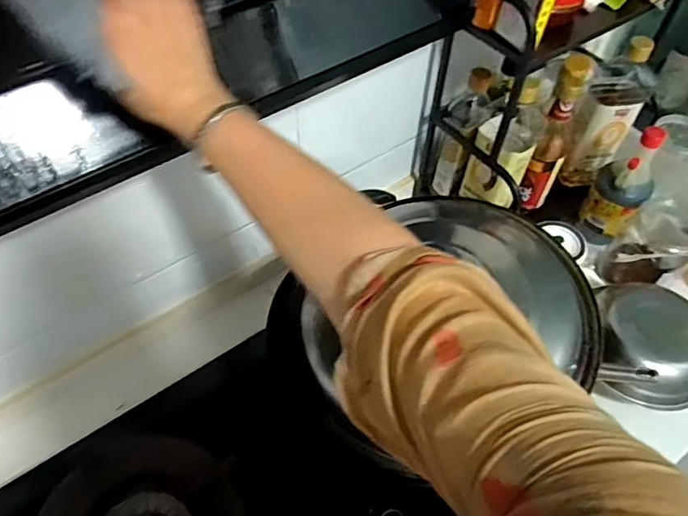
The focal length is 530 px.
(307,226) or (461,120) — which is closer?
(307,226)

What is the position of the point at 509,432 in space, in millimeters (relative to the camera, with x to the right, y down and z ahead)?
(75, 79, 241)

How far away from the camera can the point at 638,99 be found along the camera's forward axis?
36.35 inches

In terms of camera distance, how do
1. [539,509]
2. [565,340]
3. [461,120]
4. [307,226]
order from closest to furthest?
[539,509] → [307,226] → [565,340] → [461,120]

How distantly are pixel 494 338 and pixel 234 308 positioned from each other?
552 mm

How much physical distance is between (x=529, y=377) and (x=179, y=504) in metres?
0.533

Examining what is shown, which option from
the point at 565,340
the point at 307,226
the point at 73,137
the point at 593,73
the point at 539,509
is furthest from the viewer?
the point at 593,73

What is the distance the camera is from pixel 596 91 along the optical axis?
89.6cm

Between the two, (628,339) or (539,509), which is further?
(628,339)

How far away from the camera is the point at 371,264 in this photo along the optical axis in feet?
1.148

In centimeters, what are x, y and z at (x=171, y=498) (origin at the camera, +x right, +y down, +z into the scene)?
(-21.4, 29.9, 64.1)

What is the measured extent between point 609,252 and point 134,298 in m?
0.780

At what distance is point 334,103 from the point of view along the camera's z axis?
3.278 ft

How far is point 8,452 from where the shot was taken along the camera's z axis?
0.694 m

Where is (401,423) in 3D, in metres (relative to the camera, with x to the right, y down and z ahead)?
(0.033, 0.097, 0.310)

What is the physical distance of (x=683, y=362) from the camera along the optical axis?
747mm

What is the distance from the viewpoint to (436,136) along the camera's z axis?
2.968 ft

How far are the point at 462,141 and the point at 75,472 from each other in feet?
2.390

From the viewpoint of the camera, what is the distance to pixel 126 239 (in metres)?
0.716

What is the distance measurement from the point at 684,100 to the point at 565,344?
25.57 inches

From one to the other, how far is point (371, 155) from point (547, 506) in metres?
0.860

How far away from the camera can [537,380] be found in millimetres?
262

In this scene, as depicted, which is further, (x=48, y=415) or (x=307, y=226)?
(x=48, y=415)
